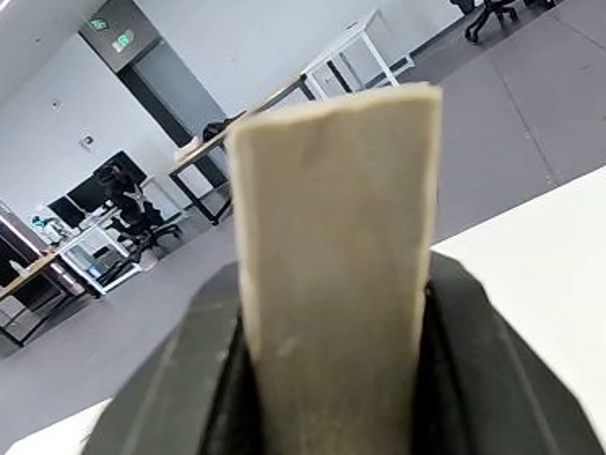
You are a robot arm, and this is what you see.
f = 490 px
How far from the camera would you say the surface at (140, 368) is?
Close to 66 millimetres.
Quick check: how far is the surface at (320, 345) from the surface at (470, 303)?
~22 millimetres
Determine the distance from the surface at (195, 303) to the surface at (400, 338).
~29 millimetres
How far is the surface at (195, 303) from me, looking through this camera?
Roughly 72 millimetres from the viewpoint.
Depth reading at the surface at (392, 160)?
59 millimetres.
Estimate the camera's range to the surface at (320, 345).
The camera is 65 millimetres from the surface at (320, 345).
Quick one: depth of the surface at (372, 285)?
The camera is 63 millimetres from the surface at (372, 285).
